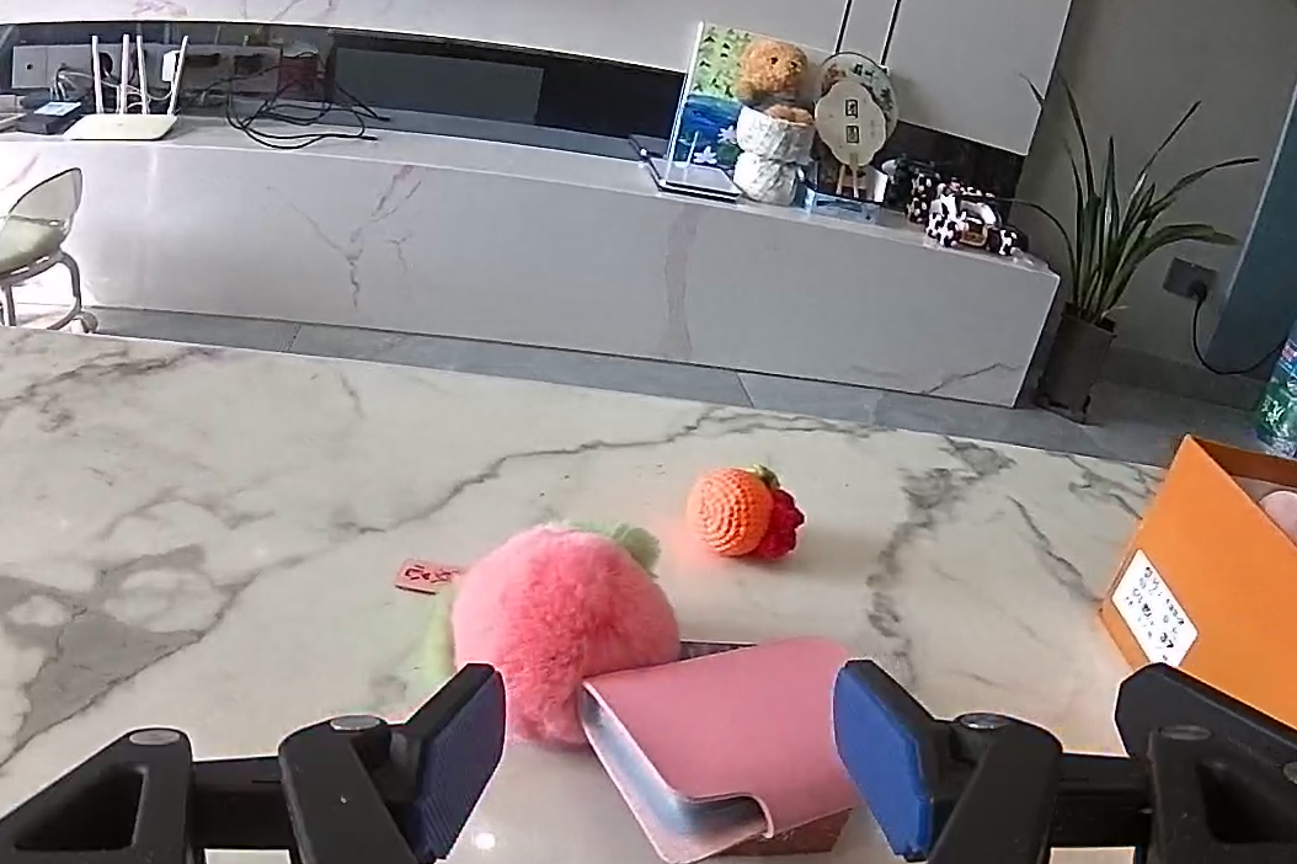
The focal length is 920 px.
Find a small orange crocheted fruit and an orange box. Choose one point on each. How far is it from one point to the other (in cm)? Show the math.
Small orange crocheted fruit: pixel (734, 510), depth ≈ 44.0 cm
Orange box: pixel (1274, 640), depth ≈ 34.1 cm
Gap in the image plane ≈ 24.5 cm
Depth gap = 44.0 - 34.1 = 9.9 cm
Distance = √(gap in the image plane² + depth gap²) = √(24.5² + 9.9²) = 26.4 cm
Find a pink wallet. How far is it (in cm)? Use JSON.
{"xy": [734, 744], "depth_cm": 28.5}
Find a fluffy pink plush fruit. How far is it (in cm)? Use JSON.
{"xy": [560, 633], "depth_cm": 30.6}
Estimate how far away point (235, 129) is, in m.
1.45
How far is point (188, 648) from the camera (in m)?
0.32
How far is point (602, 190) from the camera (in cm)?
150.2
